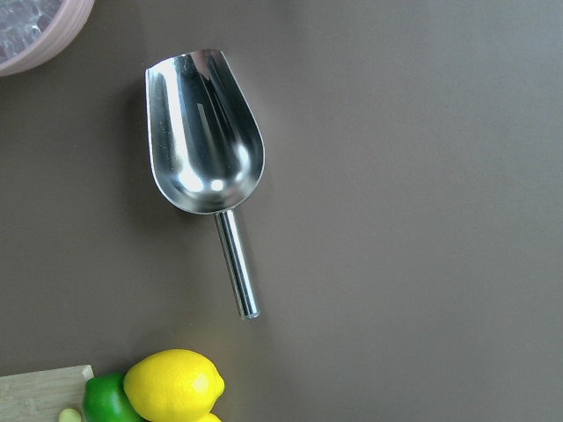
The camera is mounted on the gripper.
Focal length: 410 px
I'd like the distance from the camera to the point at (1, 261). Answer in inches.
16 inches
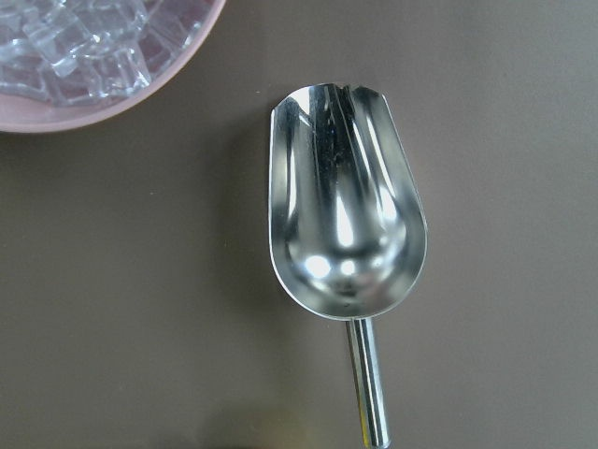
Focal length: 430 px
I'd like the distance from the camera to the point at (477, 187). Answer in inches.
12 inches
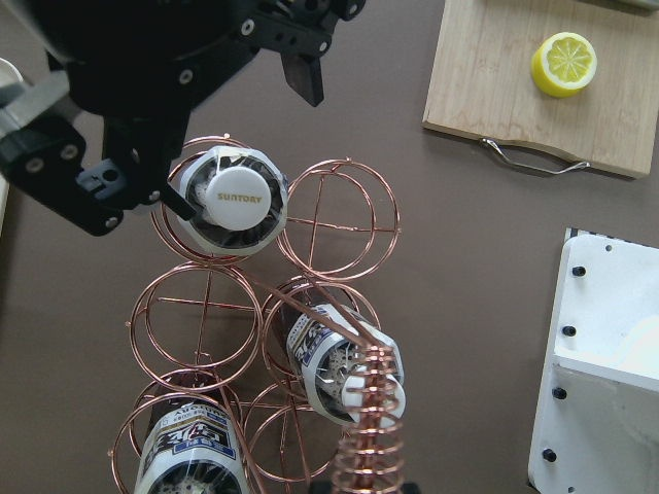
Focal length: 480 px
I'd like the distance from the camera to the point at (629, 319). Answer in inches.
18 inches
